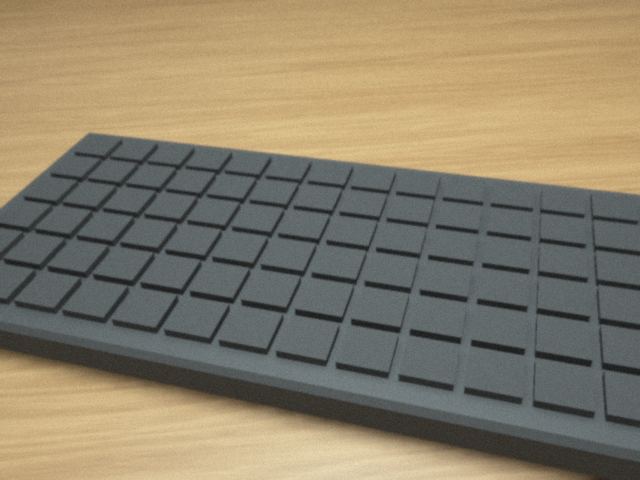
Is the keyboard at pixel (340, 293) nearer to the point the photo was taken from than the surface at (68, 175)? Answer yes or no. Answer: yes
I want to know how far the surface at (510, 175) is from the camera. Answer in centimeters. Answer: approx. 30.2 centimeters
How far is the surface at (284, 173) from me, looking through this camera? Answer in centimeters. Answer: approx. 27.9 centimeters
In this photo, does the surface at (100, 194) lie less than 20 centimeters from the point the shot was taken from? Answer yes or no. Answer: no
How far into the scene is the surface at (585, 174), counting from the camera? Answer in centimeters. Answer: approx. 30.1 centimeters
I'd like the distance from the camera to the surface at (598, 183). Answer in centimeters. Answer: approx. 29.4 centimeters
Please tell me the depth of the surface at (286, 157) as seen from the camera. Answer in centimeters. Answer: approx. 29.6 centimeters
